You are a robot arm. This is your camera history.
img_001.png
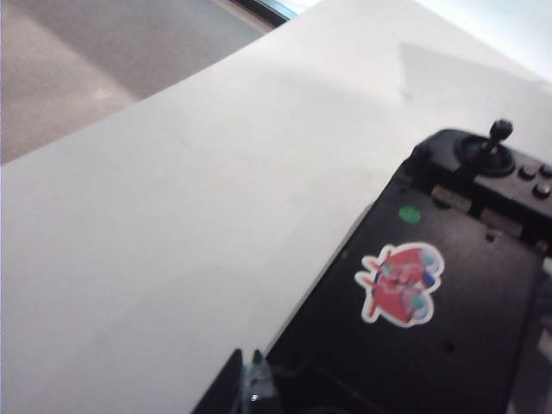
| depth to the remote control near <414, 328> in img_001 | 16 cm. |
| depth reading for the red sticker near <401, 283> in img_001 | 17 cm. |
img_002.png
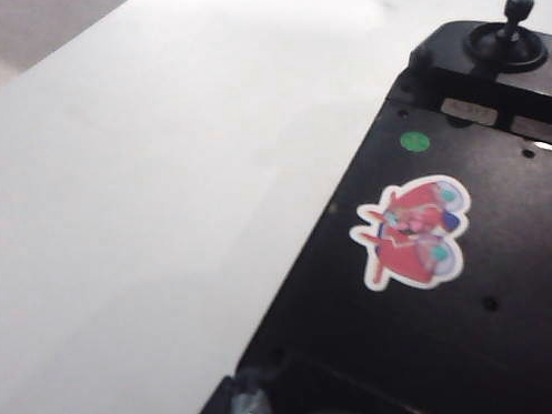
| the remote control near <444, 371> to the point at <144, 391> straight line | 8 cm. |
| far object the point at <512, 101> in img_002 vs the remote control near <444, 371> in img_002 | The point at <512, 101> in img_002. |
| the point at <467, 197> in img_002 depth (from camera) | 17 cm. |
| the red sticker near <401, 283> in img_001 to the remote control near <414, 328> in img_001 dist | 2 cm. |
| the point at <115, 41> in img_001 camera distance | 132 cm. |
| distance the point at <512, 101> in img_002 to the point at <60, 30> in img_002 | 133 cm. |
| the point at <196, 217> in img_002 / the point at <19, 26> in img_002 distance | 133 cm. |
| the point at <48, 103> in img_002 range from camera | 21 cm. |
